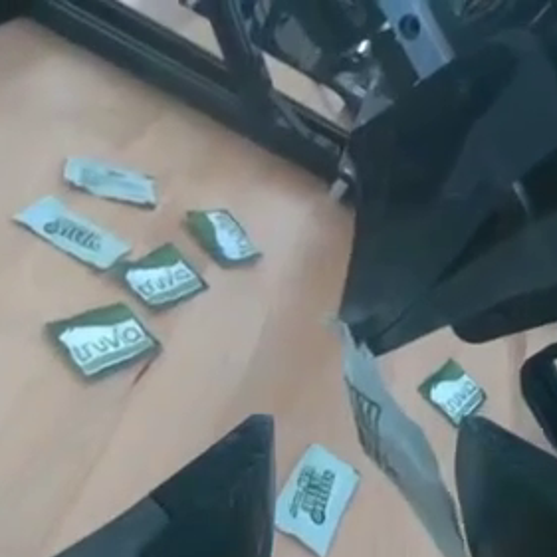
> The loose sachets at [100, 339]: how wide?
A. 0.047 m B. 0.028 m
A
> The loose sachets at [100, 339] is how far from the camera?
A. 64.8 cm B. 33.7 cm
B
